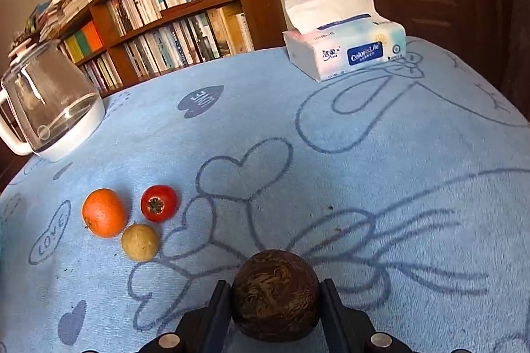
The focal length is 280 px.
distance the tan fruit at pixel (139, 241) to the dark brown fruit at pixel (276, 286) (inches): 4.2
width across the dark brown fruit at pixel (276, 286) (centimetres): 3.4
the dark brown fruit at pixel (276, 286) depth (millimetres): 107
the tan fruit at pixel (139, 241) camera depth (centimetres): 16.6
